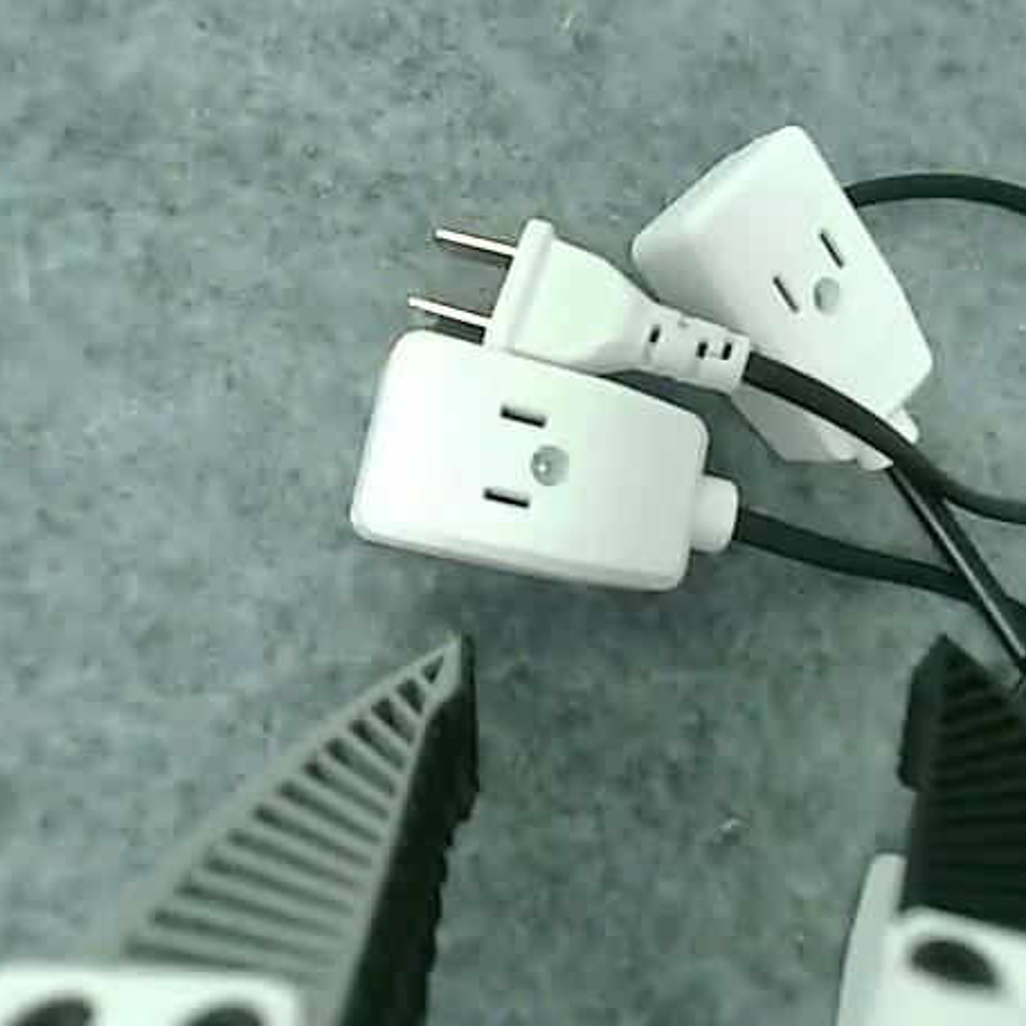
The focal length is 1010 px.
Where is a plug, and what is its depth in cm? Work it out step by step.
Pixel: (505, 462)
Edges: (369, 428), (735, 513)
Size in the image = sqrt((735 - 369)**2 + (513 - 428)**2) = 376 px
Physical size ~ 5.7 cm
Depth = focal length * physical size / size in the image = 1010 * 5.7 / 376 = 15.3 cm
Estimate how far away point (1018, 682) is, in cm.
17.5
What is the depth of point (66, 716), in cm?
14.0
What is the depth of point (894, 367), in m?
0.170
